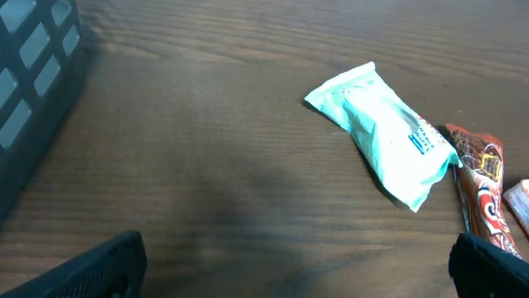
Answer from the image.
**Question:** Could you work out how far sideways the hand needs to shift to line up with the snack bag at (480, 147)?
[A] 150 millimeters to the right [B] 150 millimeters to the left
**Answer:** [A]

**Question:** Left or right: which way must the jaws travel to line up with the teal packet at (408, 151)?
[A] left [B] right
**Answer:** [B]

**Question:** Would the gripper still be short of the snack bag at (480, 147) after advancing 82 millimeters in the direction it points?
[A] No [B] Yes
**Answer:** [B]

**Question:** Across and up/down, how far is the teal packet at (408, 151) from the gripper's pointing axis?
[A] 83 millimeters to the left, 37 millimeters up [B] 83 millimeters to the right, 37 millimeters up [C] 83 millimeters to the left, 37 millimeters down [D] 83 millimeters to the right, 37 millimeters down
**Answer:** [D]

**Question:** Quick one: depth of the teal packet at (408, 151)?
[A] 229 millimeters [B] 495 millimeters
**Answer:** [A]

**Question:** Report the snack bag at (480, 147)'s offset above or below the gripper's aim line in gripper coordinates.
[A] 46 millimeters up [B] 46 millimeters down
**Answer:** [B]

